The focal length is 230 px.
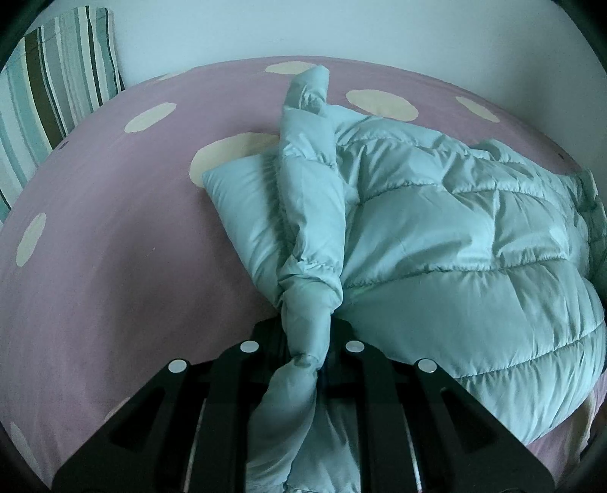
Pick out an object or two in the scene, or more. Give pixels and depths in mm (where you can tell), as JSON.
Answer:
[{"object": "pale teal puffer jacket", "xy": [436, 242], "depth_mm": 109}, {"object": "white wall", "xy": [341, 30]}, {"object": "striped pillow", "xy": [49, 83]}]

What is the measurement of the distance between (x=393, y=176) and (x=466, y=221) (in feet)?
0.18

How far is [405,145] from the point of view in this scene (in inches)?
5.62

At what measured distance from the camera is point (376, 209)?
123mm

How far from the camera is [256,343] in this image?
0.08 metres

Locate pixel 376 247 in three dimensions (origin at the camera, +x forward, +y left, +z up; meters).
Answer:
(0.116, -0.037, 0.000)

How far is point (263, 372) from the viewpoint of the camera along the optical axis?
7.3 centimetres

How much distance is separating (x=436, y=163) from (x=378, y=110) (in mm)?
146

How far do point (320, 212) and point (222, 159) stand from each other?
117 mm

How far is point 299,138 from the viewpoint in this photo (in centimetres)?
13.6

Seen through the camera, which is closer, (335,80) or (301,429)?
(301,429)

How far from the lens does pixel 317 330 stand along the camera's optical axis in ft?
0.27

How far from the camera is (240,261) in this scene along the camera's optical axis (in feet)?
0.42

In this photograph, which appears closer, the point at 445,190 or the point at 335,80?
the point at 445,190

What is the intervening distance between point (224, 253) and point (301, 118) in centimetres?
10.3

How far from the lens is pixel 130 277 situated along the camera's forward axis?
120mm

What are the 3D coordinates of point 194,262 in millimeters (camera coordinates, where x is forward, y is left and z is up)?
(126, 63, -9)
